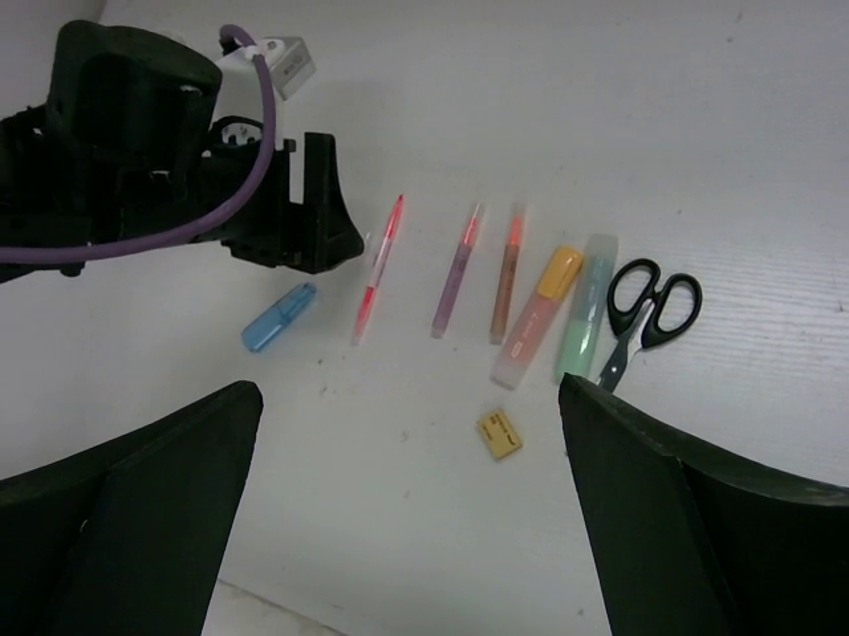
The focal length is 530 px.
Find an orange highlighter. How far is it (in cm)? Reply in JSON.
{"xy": [532, 325], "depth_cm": 40.7}
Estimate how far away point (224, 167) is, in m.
0.32
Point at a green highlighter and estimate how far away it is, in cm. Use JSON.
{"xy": [602, 245], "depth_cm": 40.7}
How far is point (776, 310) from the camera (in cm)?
35.9
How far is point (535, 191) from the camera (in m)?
0.45
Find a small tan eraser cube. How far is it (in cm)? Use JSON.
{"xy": [496, 429], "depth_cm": 39.4}
